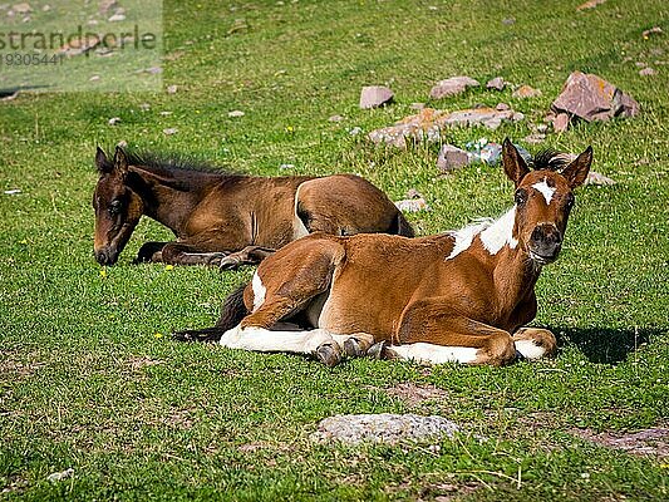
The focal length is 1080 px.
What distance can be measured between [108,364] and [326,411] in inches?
85.6

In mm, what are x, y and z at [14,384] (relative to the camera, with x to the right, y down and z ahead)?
(-2345, 979, 7976)

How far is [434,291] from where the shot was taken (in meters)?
8.64

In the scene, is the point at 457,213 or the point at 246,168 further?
the point at 246,168

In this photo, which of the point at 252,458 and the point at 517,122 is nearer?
the point at 252,458

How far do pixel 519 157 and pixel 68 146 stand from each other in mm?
13891

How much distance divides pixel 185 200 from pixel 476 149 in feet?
16.3

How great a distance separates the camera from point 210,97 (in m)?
23.2

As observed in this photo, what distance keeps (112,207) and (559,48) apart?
11848mm

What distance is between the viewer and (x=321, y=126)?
2008 cm

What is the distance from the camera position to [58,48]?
93.8 ft

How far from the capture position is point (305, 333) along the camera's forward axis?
345 inches

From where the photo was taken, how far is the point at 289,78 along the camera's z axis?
23657 mm

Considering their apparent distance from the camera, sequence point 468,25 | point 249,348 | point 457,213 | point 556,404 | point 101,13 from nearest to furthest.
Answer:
point 556,404
point 249,348
point 457,213
point 468,25
point 101,13

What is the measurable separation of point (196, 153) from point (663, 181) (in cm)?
822

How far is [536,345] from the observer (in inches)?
334

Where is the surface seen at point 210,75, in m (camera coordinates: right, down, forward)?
(-2.82, -3.98, 24.65)

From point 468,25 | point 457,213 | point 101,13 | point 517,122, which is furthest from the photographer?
point 101,13

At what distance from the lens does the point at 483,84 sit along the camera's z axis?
2040 cm

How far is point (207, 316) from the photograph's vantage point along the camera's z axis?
10.4 meters

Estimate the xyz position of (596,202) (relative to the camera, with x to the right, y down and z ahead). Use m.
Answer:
(3.61, -0.66, 14.86)

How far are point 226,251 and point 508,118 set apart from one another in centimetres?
645

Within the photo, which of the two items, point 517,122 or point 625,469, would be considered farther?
point 517,122
